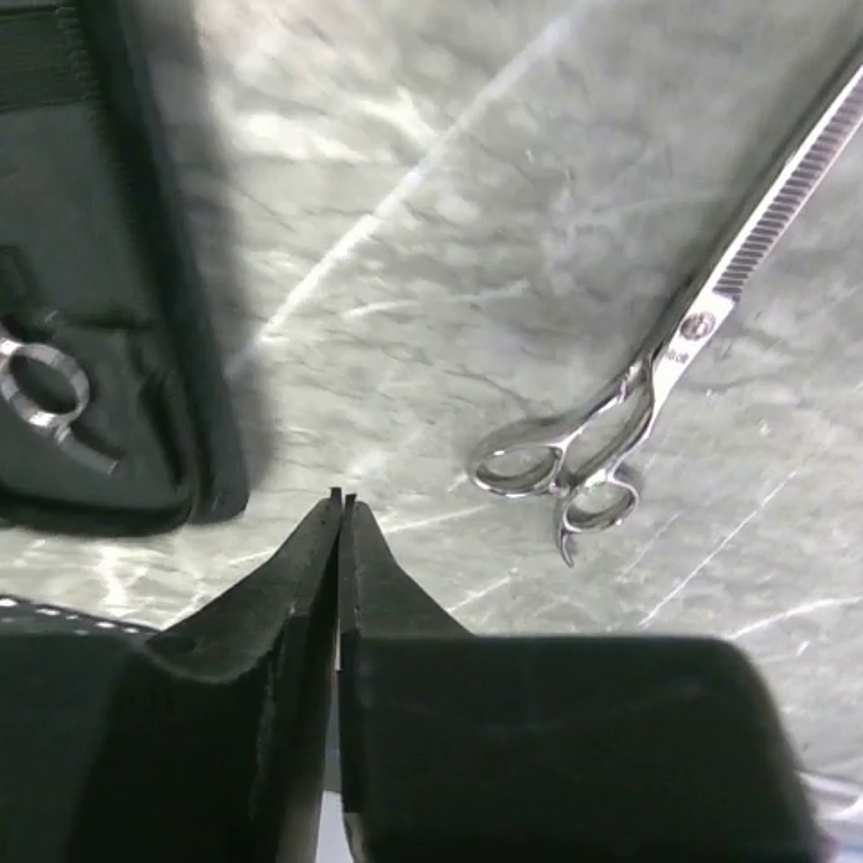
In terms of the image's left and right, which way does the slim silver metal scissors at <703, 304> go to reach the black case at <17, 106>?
left
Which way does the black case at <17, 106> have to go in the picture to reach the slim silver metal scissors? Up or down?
down
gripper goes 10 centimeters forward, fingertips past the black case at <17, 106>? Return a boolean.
true
